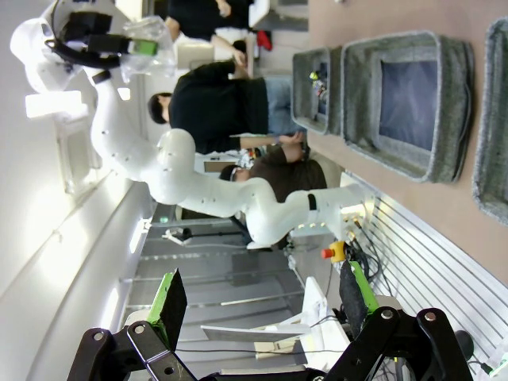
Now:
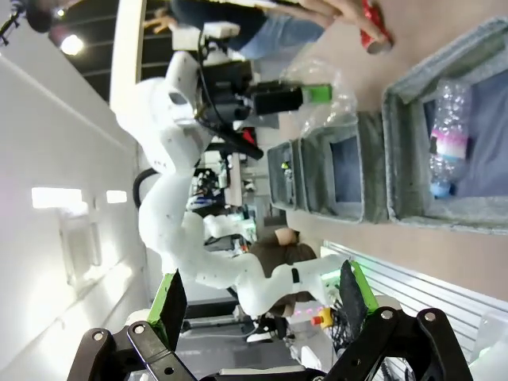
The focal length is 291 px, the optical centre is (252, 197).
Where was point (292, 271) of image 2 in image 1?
[309, 196]
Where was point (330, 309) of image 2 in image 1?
[344, 244]
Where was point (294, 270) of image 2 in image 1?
[310, 196]
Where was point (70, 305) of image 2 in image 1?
[68, 214]
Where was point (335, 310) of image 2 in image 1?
[350, 247]
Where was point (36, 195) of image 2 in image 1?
[31, 103]
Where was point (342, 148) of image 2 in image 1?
[397, 71]
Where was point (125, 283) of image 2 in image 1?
[125, 184]
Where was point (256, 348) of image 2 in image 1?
[255, 254]
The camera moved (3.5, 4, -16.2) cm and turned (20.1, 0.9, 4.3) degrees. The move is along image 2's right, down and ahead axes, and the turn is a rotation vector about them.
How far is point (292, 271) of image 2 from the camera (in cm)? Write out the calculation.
In image 1: (309, 196)
Lens distortion: small
With the camera's turn undone = (309, 196) rotated by (-20.1, -0.9, -4.3) degrees = (311, 298)
Disparity in y = 298 - 271 = 27 px
Pixels from centre = 298 - 197 = 101 px
Depth = (focal length * move down - pixels from centre * move ahead) / disparity = (291 * 4 - 101 * (-16.2)) / 27 = (1164 - (-1636.2)) / 27 = 2800.2 / 27 = 103.7 cm
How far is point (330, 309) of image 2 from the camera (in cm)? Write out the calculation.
In image 1: (344, 244)
Lens distortion: too large to triangulate
Depth by eye: about 107.8 cm
